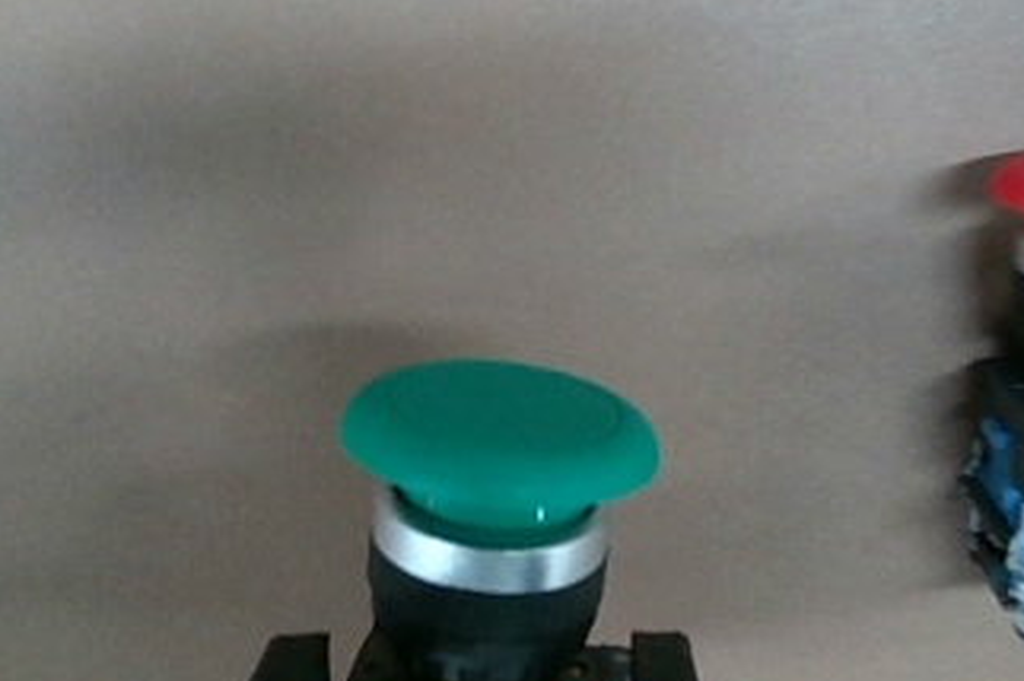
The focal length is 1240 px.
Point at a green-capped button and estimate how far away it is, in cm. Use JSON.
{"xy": [497, 443], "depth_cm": 13.8}
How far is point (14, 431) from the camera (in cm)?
22.2
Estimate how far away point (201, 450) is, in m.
0.222
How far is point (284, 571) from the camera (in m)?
0.227
